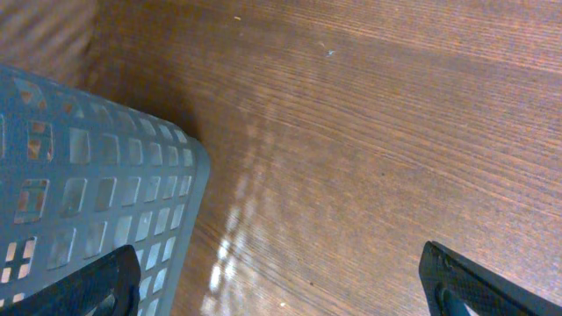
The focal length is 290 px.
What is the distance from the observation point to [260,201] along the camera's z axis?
317mm

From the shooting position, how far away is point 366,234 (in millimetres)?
269

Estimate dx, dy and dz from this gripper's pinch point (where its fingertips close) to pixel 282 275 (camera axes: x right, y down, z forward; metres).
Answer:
(0.002, 0.090, 0.207)

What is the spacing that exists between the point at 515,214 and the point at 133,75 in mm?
473

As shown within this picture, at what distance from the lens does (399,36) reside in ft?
0.873

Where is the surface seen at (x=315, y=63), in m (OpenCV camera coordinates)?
(0.036, -0.100, 0.299)

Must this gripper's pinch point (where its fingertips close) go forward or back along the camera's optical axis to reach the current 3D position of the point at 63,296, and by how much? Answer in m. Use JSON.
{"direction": "back", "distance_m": 0.032}

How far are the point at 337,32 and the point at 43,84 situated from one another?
0.819ft

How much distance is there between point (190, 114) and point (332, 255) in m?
0.241

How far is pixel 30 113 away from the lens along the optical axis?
0.502 feet

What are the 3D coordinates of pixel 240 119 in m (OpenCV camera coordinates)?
(-0.048, -0.045, 0.333)

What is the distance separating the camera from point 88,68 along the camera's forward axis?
45.5 cm

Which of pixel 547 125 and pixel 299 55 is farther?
pixel 299 55

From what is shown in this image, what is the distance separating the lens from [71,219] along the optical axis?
185 mm

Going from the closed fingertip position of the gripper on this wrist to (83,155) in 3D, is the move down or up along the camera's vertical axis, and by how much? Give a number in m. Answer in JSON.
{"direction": "up", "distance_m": 0.036}

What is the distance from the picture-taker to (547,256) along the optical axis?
0.705 ft

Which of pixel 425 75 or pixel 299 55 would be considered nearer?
pixel 425 75

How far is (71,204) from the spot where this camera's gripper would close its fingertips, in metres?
0.161

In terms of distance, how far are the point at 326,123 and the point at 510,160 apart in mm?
157

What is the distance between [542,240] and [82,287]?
291 mm

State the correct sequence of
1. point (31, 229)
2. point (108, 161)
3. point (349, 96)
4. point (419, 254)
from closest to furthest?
point (31, 229)
point (108, 161)
point (419, 254)
point (349, 96)

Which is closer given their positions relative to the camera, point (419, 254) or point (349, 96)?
point (419, 254)

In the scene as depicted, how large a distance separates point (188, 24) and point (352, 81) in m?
0.236

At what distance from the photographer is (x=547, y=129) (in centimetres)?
21.9

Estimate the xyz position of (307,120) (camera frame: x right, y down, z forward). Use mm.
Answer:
(27, -40, 299)

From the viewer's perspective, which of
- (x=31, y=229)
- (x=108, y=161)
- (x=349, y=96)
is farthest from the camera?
(x=349, y=96)

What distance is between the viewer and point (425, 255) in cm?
9.3
